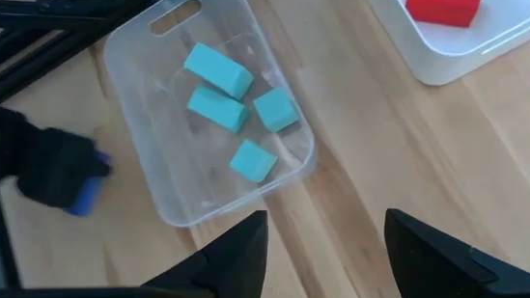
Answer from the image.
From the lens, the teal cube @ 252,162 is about 292mm away.
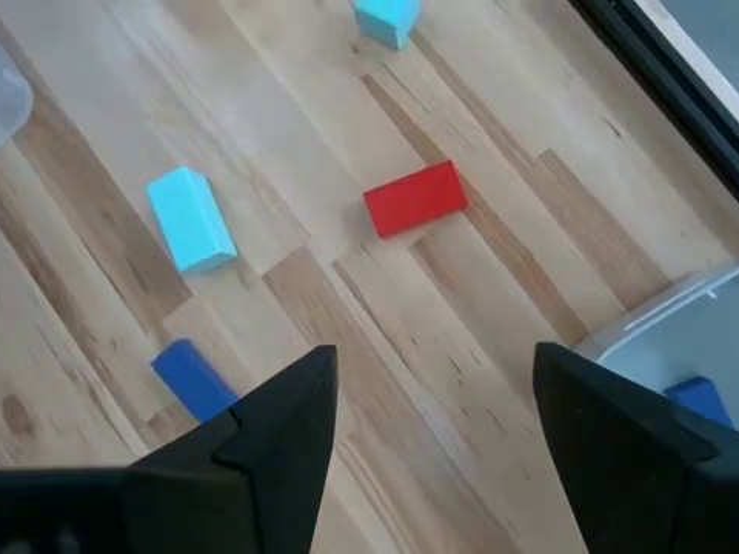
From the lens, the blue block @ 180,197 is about 314mm away.
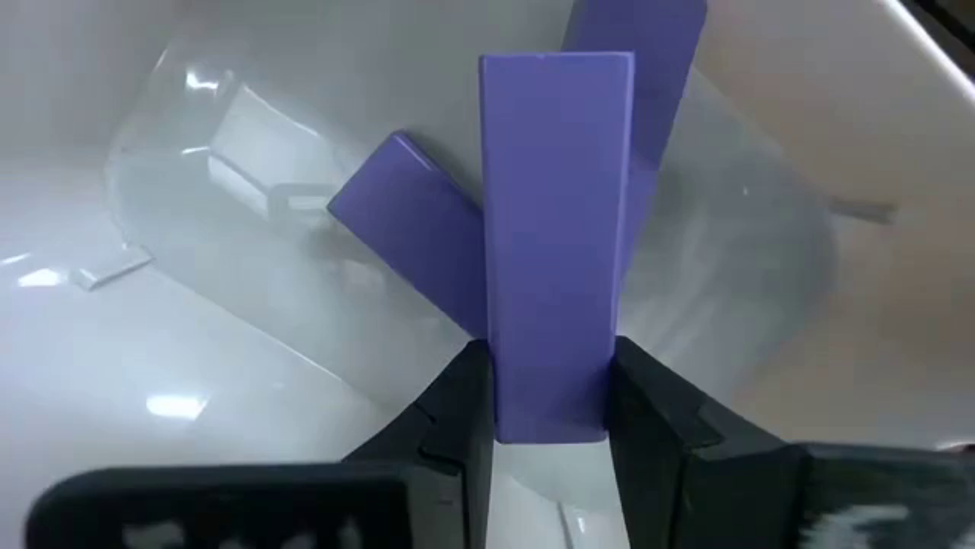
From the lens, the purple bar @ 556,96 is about 77mm away.
